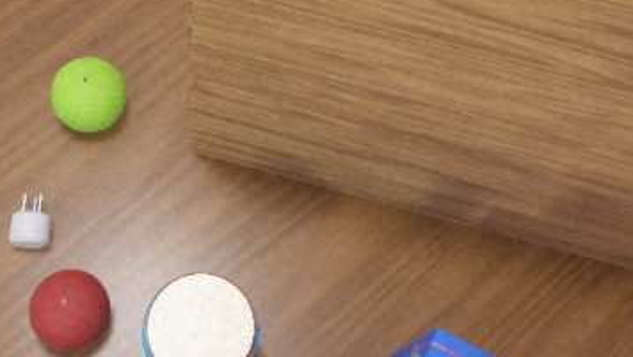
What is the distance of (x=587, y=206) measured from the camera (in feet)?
2.330

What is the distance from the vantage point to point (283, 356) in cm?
76.3

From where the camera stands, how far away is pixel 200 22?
1.855 ft

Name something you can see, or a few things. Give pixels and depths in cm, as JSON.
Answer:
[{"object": "charger", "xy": [31, 226], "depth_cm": 73.7}]

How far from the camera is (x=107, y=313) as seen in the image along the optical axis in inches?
28.29

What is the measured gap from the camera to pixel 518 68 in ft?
1.744
